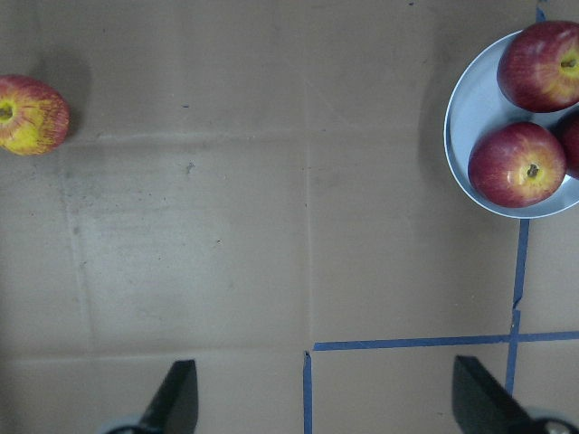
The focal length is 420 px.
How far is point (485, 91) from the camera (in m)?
0.415
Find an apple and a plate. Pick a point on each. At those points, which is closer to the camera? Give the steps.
Apple: at (34, 113), depth: about 36.1 cm
Plate: at (479, 108), depth: about 41.9 cm
Comparison: 36.1 < 41.9
Answer: apple
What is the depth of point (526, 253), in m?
0.458
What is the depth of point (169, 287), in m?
0.457
